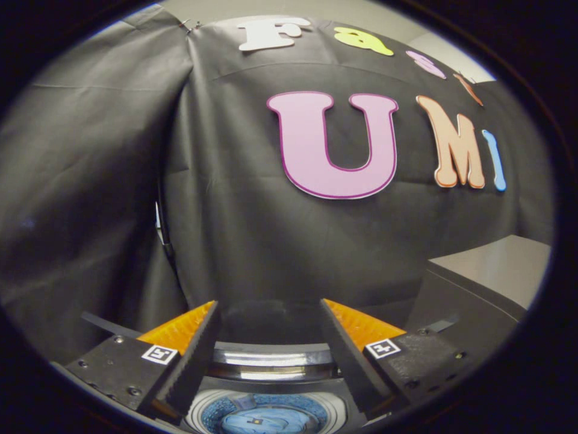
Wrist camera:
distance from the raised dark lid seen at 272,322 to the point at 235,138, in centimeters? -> approximately 38.3 cm
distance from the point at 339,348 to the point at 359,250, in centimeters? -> approximately 26.0 cm
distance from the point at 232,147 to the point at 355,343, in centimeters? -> approximately 32.8 cm
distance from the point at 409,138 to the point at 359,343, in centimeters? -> approximately 40.4 cm
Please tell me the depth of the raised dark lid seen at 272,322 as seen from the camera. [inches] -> approximately 12.6 in
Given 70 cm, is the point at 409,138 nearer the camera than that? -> yes
